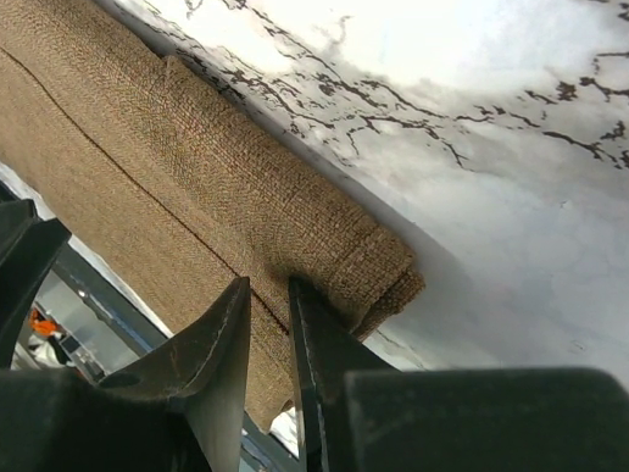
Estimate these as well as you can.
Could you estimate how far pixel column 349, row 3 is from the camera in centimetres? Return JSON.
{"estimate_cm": 8.2}
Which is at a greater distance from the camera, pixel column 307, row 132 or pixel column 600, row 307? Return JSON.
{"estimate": "pixel column 307, row 132"}
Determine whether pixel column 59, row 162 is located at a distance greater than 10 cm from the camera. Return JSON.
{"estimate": true}
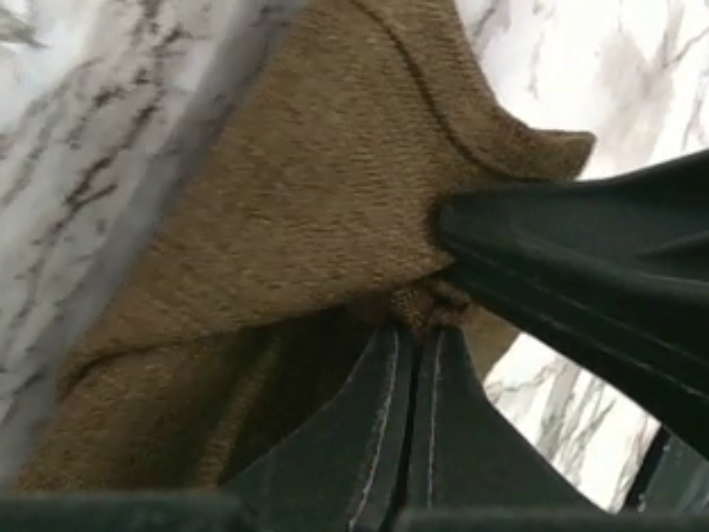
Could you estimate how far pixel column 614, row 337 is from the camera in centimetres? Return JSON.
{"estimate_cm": 12.1}
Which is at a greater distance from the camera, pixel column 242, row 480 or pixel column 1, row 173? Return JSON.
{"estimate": "pixel column 1, row 173"}
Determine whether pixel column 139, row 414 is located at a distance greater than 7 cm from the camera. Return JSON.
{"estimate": true}
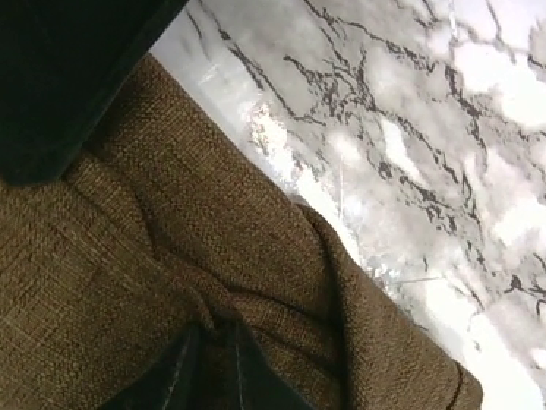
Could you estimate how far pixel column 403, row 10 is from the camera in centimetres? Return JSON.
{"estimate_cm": 14.6}
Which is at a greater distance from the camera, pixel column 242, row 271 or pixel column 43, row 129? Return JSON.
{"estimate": "pixel column 242, row 271"}
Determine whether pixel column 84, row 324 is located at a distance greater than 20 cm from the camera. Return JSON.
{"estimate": false}
